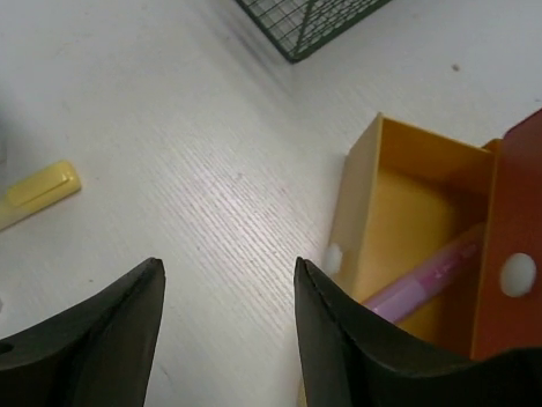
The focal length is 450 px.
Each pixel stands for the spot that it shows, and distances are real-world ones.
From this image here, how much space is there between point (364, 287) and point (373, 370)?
26.5cm

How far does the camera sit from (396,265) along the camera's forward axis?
1.078 feet

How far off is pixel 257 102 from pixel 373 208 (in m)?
0.119

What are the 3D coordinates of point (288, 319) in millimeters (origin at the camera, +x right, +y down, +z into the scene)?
(12, 80, 309)

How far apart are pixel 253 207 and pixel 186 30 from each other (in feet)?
0.496

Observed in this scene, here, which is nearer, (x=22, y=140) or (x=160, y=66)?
(x=22, y=140)

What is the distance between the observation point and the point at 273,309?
12.18 inches

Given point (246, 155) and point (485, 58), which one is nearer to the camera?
point (246, 155)

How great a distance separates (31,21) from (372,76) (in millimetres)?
268

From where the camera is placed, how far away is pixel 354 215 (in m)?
0.284

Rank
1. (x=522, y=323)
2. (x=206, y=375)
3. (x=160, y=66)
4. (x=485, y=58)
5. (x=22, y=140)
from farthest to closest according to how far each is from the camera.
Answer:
(x=485, y=58) > (x=160, y=66) > (x=22, y=140) > (x=206, y=375) > (x=522, y=323)

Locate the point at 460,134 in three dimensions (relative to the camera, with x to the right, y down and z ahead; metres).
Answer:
(0.150, -0.054, 0.367)

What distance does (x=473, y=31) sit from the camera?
39.5 cm

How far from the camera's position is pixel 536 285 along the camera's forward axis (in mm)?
211

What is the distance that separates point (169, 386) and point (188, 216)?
0.114 m

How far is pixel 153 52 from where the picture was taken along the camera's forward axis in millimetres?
346

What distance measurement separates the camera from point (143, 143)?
0.326 m

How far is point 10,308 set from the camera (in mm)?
284

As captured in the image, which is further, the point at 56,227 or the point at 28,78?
the point at 28,78

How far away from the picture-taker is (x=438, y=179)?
34.4 cm

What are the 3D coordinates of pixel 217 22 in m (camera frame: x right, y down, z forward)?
(-0.042, -0.143, 0.361)

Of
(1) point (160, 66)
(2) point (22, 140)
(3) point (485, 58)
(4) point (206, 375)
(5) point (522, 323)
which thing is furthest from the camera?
(3) point (485, 58)

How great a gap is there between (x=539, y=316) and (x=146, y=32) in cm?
31.8
